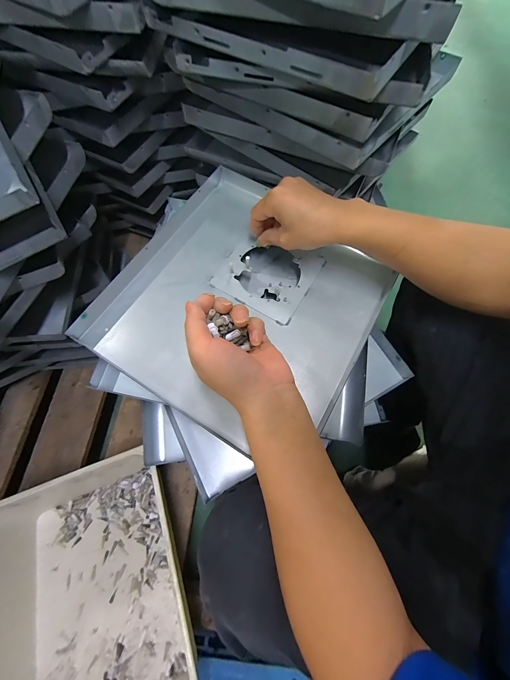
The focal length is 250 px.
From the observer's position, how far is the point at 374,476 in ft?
1.646

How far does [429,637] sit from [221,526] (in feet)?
0.713

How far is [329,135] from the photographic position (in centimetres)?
33.8

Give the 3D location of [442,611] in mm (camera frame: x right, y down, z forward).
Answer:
(186, 269, 251)

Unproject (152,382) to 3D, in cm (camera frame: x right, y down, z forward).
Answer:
(-13.0, 5.4, 32.1)

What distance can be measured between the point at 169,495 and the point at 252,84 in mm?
702

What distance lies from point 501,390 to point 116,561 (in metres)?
0.689

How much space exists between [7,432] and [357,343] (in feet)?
2.378

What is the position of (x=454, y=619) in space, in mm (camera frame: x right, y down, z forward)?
(194, 272, 246)

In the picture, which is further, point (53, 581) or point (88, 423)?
point (88, 423)

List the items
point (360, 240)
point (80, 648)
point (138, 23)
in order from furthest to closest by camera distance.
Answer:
point (80, 648) → point (138, 23) → point (360, 240)

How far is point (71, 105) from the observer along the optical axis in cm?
44.1

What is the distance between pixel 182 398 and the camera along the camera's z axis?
0.317 m

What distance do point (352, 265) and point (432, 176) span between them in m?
0.896

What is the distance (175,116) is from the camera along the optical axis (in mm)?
484

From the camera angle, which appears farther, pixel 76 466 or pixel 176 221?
pixel 76 466

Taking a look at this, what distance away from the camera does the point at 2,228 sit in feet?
1.003

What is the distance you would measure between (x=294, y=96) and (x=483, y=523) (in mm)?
582

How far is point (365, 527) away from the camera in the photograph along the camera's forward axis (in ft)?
0.726

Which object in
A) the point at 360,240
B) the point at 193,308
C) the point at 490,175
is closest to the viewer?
the point at 193,308

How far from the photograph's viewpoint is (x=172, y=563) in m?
0.383

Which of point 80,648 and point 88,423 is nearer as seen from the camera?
point 80,648

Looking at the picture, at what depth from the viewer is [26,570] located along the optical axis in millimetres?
428
